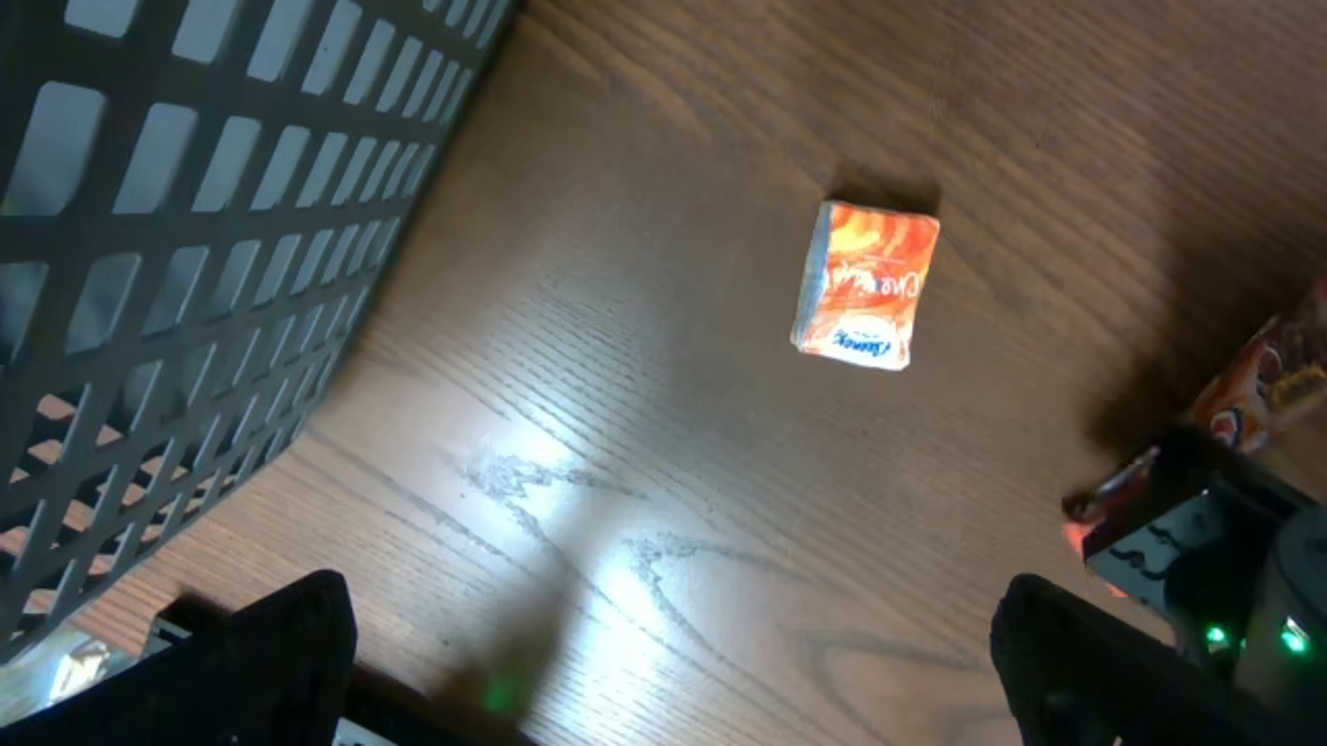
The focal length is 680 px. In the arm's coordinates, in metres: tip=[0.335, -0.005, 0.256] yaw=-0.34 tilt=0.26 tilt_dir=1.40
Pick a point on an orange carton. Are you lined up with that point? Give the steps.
Orange carton: at (867, 282)
Where the gripper would land: (689, 335)
Gap right in the picture: about 0.084 m
Gap up in the picture: about 0.031 m
Picture right, in the arm's axes = (cos(yaw), sin(yaw)) = (cos(-0.34), sin(-0.34)) = (0.943, -0.333)
Picture up, in the arm's axes = (-sin(yaw), cos(yaw)) = (0.333, 0.943)
Move = gap right * picture right + gap up * picture up = 0.084 * (0.943, -0.333) + 0.031 * (0.333, 0.943) = (0.090, 0.001) m
New position = tip + move = (0.335, -0.005) + (0.090, 0.001) = (0.425, -0.004) m
Length of the move = sqrt(0.090^2 + 0.001^2) = 0.090 m
Lined up (within 0.02 m)? 0.090 >= 0.02, so no
